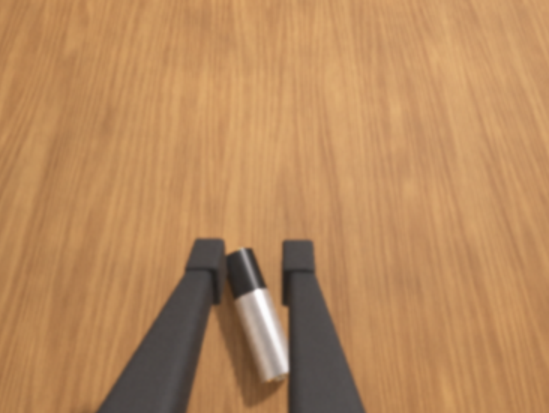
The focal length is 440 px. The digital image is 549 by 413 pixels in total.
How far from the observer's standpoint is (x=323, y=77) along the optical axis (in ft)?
0.801

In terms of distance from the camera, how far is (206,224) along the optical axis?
19.7 centimetres

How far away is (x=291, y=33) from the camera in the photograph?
25.5 cm

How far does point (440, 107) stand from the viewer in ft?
0.814

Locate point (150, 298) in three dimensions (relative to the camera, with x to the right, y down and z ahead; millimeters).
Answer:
(-50, 37, 180)

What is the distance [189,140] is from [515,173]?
172mm

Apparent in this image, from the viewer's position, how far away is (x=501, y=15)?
0.292 m

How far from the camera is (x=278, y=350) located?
0.542 feet

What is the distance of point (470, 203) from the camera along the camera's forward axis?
223 mm

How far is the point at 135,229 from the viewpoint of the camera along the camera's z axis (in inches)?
7.51

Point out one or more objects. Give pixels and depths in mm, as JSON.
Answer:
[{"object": "battery", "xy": [257, 314], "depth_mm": 169}]

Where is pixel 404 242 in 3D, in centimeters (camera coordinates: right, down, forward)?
(6.1, 1.7, 20.8)
